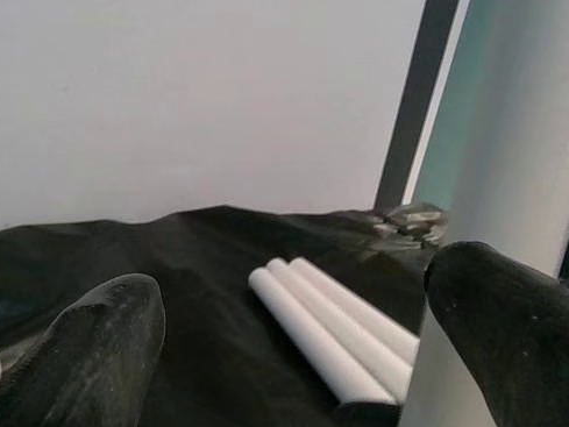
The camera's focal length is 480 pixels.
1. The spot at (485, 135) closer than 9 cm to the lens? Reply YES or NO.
NO
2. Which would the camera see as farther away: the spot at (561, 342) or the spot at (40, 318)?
My answer is the spot at (40, 318).
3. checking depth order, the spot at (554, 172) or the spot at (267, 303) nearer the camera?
The closer one is the spot at (554, 172).
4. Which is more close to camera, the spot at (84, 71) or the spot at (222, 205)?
The closer one is the spot at (84, 71).
